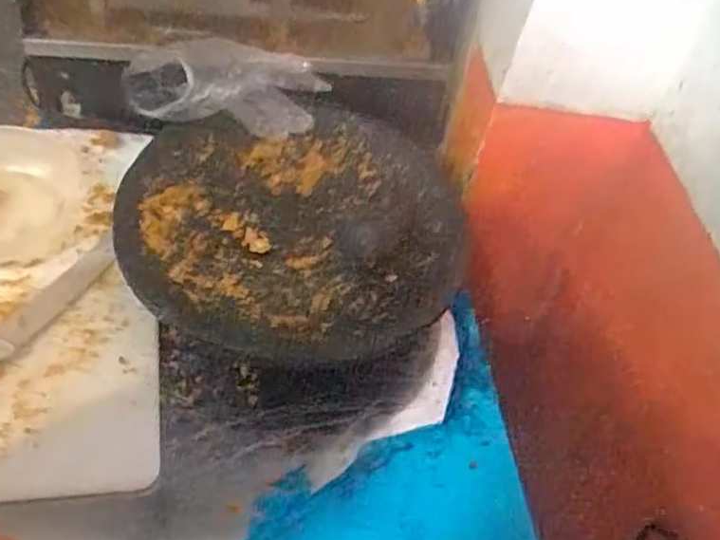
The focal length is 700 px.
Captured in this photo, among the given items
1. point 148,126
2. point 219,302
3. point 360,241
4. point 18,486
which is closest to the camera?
point 18,486

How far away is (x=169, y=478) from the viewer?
0.58 metres

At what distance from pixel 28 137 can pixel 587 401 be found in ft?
2.26

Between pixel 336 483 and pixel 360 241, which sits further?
pixel 360 241

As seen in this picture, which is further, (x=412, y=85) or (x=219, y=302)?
(x=412, y=85)

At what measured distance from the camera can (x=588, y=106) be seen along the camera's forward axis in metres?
0.69

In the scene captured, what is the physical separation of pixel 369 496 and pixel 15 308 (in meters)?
0.36

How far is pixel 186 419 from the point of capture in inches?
24.20

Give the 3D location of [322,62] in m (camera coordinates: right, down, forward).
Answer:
(-0.041, -0.226, 0.750)

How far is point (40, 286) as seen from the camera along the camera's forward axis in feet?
2.11

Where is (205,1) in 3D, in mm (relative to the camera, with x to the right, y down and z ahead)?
(-162, -282, 709)

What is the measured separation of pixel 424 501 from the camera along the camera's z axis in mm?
595

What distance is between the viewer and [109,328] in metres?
0.63

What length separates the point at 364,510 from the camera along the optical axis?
0.58m

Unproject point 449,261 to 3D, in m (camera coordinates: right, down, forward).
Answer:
(0.083, -0.009, 0.673)

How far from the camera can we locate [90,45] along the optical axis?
69.3cm

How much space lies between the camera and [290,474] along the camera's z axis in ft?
1.93

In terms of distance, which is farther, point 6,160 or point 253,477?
point 6,160

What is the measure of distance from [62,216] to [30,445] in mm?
243

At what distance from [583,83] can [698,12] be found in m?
0.11

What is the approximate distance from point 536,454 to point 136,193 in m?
0.54

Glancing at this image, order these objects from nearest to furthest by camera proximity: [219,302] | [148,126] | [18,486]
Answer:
[18,486], [219,302], [148,126]

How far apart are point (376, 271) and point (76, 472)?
0.32 m
